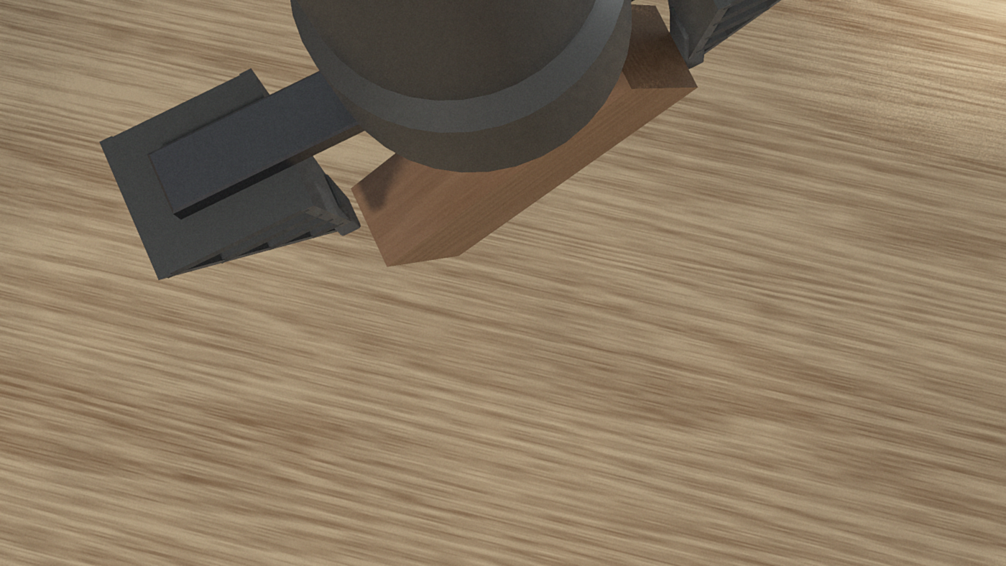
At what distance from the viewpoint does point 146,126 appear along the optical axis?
0.305 metres

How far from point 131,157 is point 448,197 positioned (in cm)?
8.7

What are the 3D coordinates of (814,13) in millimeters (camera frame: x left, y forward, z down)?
(-143, 735, -124)

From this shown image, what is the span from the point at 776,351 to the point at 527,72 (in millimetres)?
403

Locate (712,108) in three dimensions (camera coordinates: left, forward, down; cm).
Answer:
(-9.2, 70.4, -7.7)

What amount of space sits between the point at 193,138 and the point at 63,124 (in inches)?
16.86

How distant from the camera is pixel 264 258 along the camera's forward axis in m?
0.661

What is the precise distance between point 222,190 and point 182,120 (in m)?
0.019

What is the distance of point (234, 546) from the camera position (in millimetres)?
589

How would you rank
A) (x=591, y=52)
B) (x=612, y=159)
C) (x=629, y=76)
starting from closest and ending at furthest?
(x=591, y=52)
(x=629, y=76)
(x=612, y=159)

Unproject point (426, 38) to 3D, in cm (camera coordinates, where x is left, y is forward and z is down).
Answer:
(1.1, 22.4, -3.4)

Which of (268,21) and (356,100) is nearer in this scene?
(356,100)

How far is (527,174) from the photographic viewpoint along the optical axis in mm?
362

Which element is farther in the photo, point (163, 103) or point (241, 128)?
point (163, 103)

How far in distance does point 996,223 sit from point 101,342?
14.60 inches

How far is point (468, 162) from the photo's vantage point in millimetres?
279

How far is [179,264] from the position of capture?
0.299 m

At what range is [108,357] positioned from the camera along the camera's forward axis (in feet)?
2.083

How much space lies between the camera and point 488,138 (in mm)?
265

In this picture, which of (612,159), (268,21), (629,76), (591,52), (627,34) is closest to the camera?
(591,52)

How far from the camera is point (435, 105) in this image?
257 mm

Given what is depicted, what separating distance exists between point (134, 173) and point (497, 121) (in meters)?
0.082
